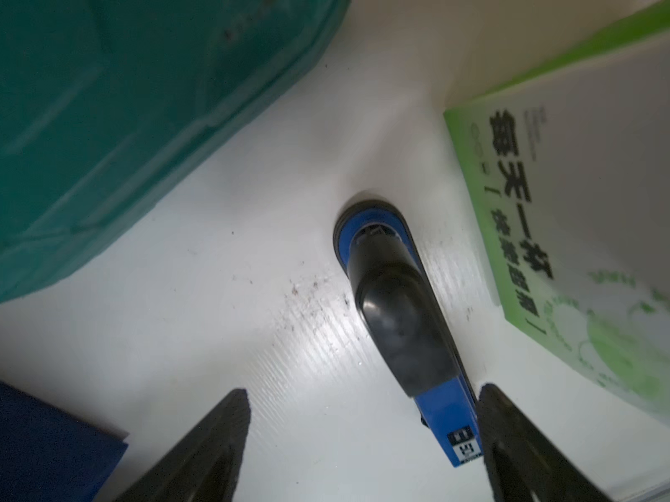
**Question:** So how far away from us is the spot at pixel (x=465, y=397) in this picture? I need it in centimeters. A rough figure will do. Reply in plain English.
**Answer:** Relative to the camera, the spot at pixel (x=465, y=397) sits at a depth of 13 cm.

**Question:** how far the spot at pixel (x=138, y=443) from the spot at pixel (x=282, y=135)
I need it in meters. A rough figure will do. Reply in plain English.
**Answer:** The spot at pixel (x=282, y=135) lies at a distance from the spot at pixel (x=138, y=443) of about 0.20 m.

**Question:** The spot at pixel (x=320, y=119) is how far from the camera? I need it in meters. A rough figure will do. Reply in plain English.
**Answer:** The spot at pixel (x=320, y=119) has a depth from the camera of 0.14 m.

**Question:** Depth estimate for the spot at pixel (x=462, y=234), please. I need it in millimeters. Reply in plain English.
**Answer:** Relative to the camera, the spot at pixel (x=462, y=234) sits at a depth of 154 mm.

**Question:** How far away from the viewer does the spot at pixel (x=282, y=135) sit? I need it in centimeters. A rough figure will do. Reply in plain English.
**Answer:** The spot at pixel (x=282, y=135) sits 14 cm from the camera.

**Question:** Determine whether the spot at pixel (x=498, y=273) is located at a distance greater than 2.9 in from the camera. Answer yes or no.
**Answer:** Yes

